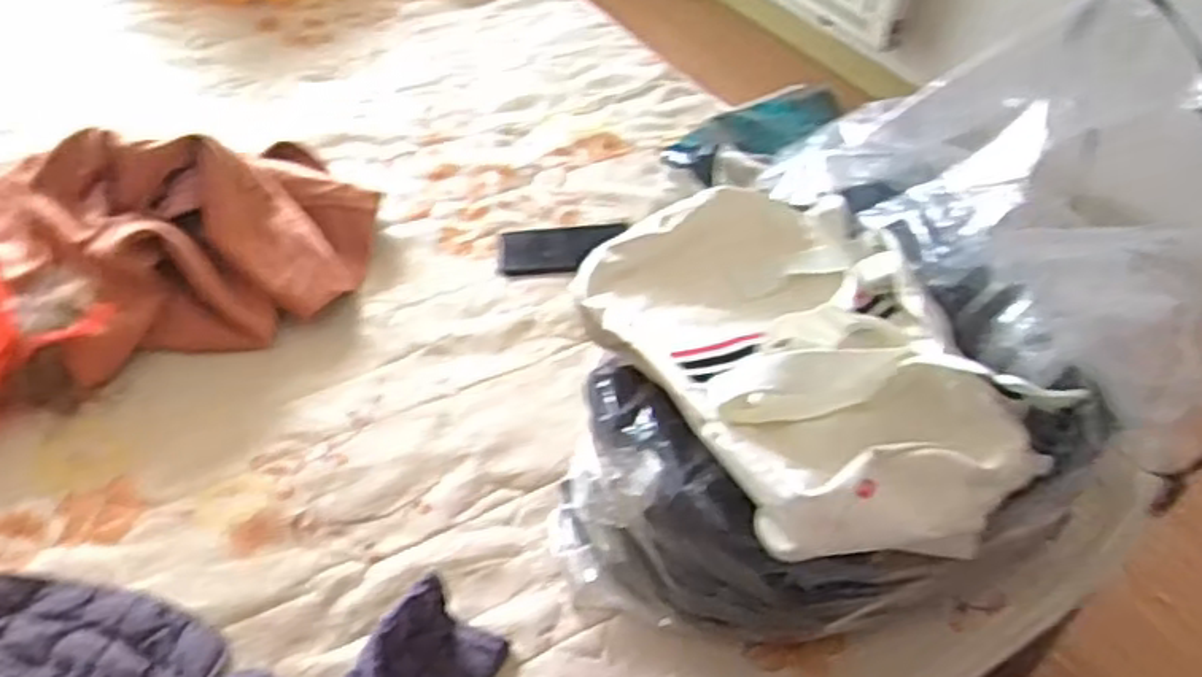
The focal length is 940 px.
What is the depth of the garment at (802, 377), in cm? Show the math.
Edges: (586, 257), (973, 554)
Real span ≈ 35.5 cm
Apparent span = √((973 - 586)² + (554 - 257)²) = 488 px
Distance from the camera = focal length · real span / apparent span = 940 · 35.5 / 488 = 68.4 cm
